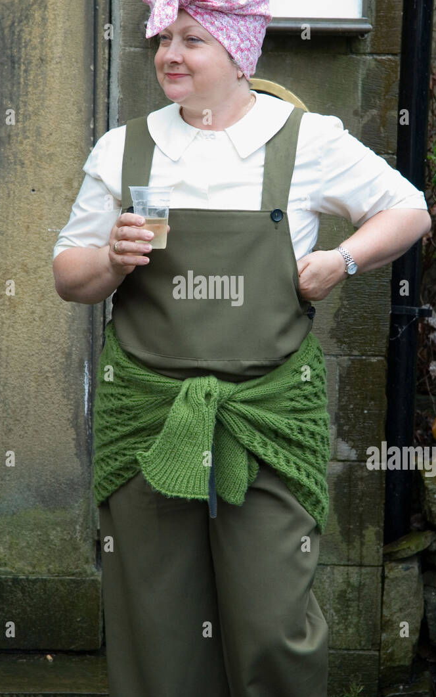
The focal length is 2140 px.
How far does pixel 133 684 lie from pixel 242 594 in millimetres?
517

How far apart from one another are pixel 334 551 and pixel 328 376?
646mm

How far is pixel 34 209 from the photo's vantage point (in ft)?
23.2

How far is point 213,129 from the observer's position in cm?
506

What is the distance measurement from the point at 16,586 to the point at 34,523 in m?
0.23

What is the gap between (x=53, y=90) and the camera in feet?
22.9

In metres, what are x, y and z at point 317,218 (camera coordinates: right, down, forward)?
(0.24, -0.32, 5.18)

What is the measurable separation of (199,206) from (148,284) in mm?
224

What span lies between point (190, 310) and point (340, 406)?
241 centimetres

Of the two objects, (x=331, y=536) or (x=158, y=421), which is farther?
(x=331, y=536)

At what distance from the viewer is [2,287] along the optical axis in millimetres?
7143

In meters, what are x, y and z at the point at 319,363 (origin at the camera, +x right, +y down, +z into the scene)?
(0.25, 0.04, 5.20)

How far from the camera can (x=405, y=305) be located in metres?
7.33

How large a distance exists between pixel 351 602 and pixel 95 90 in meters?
1.98

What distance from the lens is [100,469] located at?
5.25m

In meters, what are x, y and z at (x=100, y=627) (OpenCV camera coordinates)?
(-0.40, 0.96, 7.34)

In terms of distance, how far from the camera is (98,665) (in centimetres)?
727

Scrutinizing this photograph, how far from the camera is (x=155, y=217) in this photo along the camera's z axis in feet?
15.2

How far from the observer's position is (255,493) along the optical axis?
4.96 metres

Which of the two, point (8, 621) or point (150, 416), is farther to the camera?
point (8, 621)
